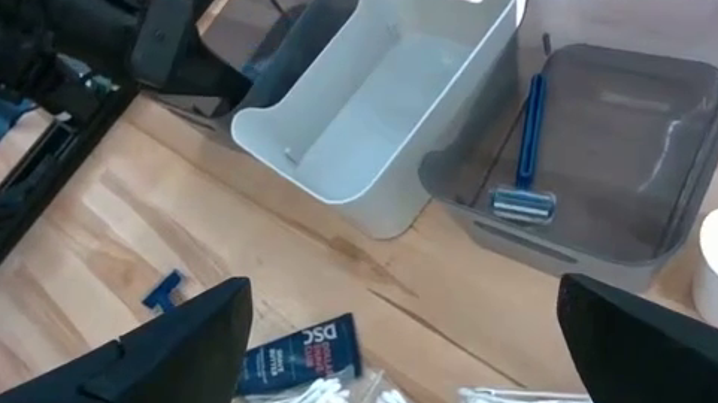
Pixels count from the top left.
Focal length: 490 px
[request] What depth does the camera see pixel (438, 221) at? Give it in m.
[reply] From the lens, pixel (438, 221) is about 0.352 meters away.
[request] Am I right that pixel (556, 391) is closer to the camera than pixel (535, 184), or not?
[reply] Yes.
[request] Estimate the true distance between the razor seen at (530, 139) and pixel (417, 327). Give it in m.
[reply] The straight-line distance between the razor seen at (530, 139) and pixel (417, 327) is 0.152 meters.
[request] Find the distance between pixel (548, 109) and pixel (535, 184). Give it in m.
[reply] The direct distance between pixel (548, 109) and pixel (535, 184) works out to 0.062 meters.
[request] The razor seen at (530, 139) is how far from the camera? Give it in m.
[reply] From where the picture was taken, the razor seen at (530, 139) is about 0.340 meters away.
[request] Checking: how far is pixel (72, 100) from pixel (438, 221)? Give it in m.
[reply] The vector from pixel (72, 100) to pixel (438, 221) has a length of 0.431 meters.
